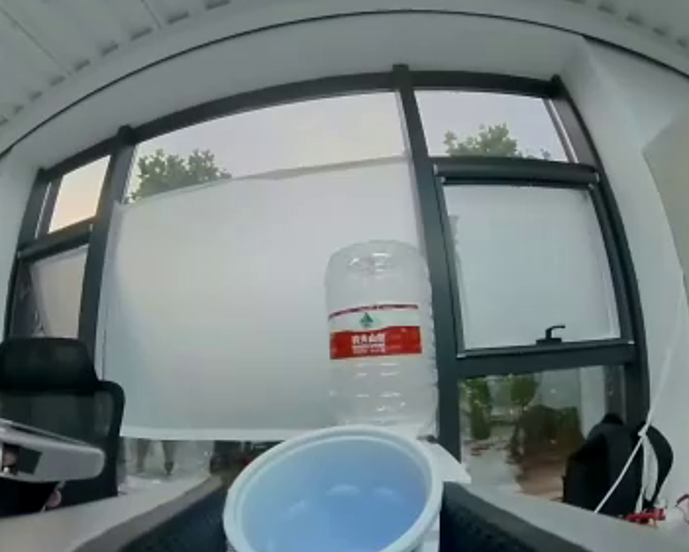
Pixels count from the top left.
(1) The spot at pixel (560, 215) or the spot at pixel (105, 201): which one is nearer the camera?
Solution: the spot at pixel (560, 215)
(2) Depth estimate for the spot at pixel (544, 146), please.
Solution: 1.35 m
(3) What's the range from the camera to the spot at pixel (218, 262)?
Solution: 1.29 m
